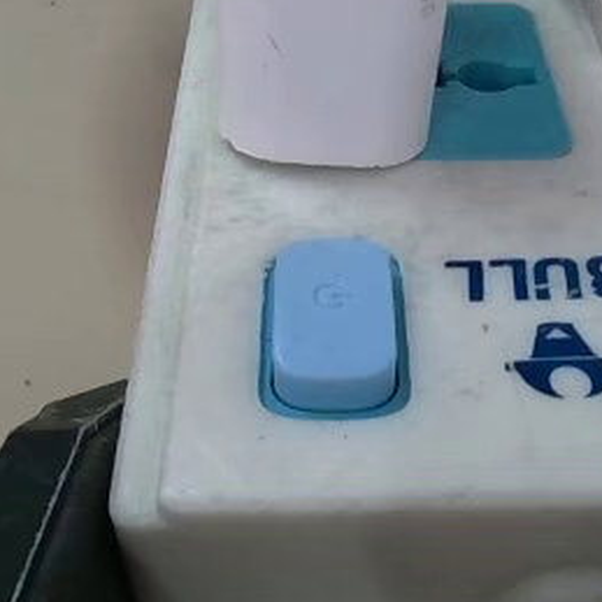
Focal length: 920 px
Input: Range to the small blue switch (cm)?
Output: The small blue switch is at a depth of 7.8 cm.
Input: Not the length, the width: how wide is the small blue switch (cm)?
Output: The true width of the small blue switch is 1.2 cm.
